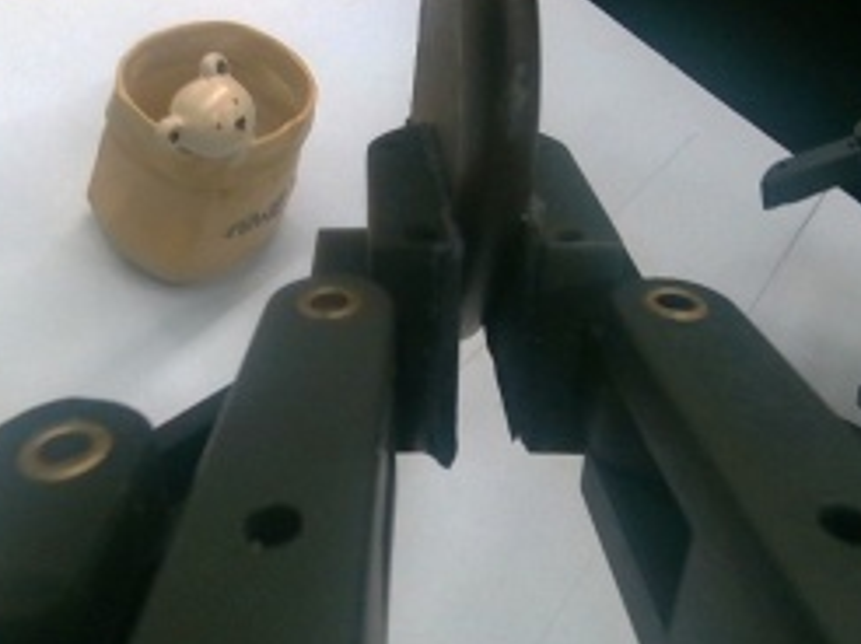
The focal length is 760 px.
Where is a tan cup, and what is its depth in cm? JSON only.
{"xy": [190, 208], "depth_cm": 28.3}
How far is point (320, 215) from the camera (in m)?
0.37
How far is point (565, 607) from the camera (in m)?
0.29
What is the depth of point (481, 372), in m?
0.34
